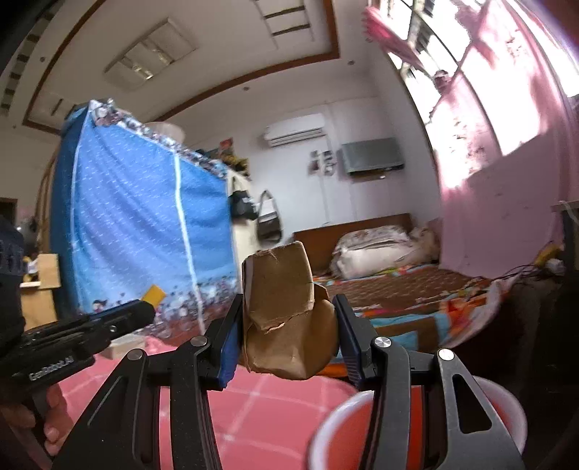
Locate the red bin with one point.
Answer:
(507, 408)

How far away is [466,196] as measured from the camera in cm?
106.0

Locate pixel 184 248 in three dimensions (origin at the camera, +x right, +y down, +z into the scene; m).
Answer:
(-0.649, 0.049, 1.315)

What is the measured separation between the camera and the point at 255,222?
2719 millimetres

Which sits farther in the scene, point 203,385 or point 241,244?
point 241,244

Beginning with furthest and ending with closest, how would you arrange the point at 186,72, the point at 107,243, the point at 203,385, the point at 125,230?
the point at 186,72
the point at 125,230
the point at 107,243
the point at 203,385

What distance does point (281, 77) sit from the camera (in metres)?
2.583

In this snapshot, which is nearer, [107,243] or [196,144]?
[107,243]

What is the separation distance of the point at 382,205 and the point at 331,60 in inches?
83.78

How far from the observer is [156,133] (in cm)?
117.2

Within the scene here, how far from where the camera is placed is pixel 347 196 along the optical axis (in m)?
2.554

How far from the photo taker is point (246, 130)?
9.550 ft

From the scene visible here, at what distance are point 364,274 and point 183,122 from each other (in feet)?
12.046

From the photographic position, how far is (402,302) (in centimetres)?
92.1

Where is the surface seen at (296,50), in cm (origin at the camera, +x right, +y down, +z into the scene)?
(13.7, -257.5, 218.4)

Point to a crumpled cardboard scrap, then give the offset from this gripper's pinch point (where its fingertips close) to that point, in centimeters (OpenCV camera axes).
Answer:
(285, 318), offset (-0.2, -0.7, -4.6)

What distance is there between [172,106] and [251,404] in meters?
4.002

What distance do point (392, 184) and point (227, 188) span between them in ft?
6.168

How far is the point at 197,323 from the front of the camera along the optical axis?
1277 millimetres
